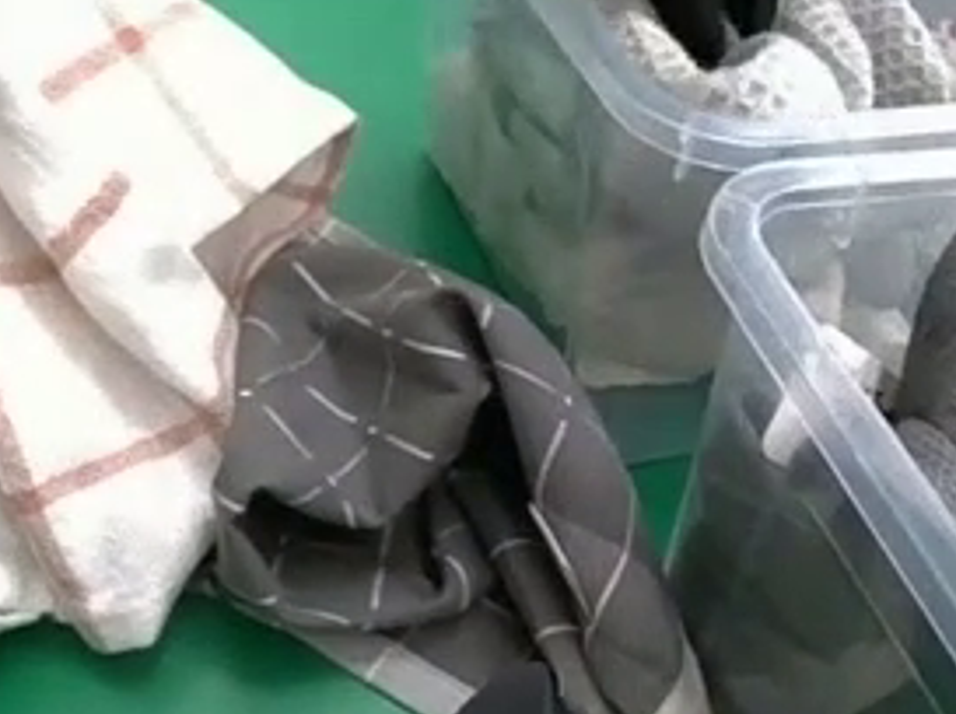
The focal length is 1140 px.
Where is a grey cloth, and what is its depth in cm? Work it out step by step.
Pixel: (432, 537)
Edges: (390, 692), (558, 357)
Apparent span = √((558 - 390)² + (692 - 357)²) = 375 px
True span ≈ 10.8 cm
Depth = focal length × true span / apparent span = 1140 × 10.8 / 375 = 32.8 cm
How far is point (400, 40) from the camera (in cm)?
57.3
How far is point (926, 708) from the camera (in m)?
0.24
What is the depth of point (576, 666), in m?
0.31
